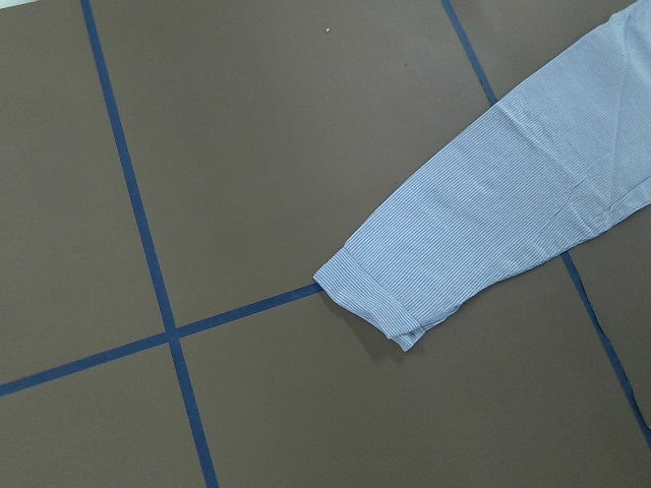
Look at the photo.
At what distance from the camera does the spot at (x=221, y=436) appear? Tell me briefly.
Estimated at 17 inches.
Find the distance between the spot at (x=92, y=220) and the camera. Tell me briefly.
It's roughly 18 inches from the lens.
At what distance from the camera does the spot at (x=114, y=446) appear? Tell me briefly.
Somewhere near 16 inches.
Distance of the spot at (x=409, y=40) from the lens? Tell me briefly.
The spot at (x=409, y=40) sits about 21 inches away.
